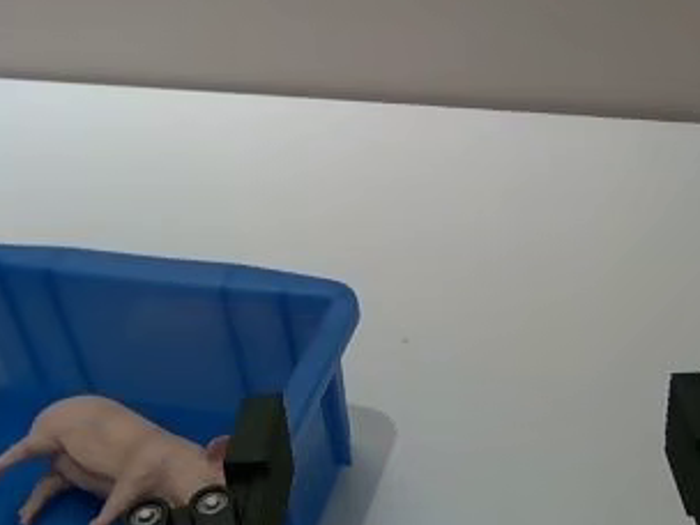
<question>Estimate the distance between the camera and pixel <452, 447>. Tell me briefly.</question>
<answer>Depth: 36.2 cm.</answer>
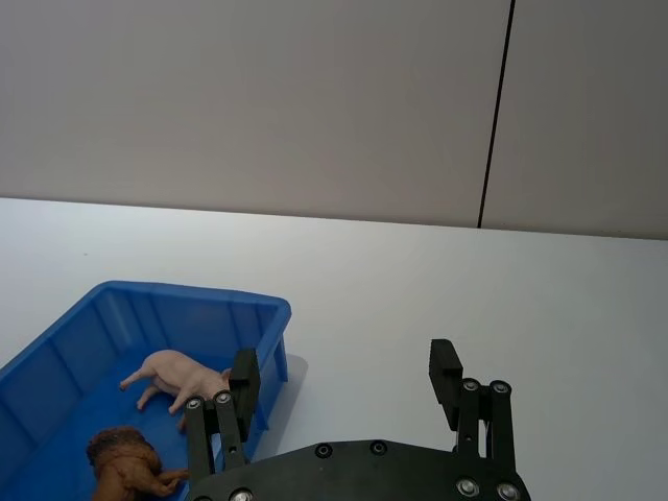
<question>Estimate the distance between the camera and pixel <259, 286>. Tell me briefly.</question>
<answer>Depth: 46.2 cm.</answer>
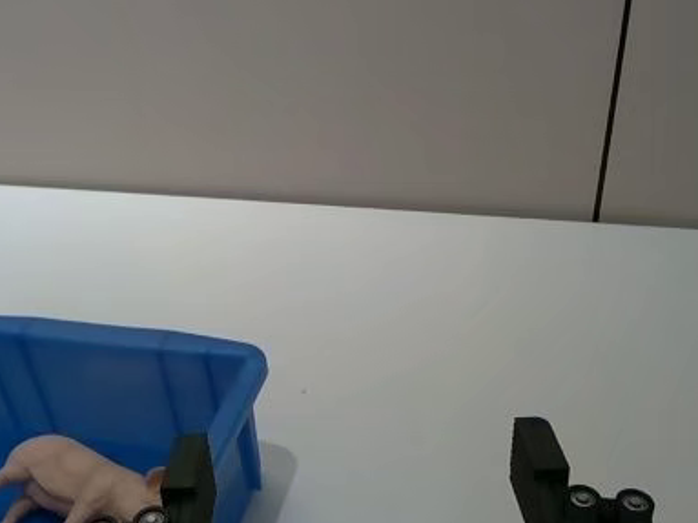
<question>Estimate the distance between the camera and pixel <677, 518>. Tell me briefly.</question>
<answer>Depth: 32.6 cm.</answer>
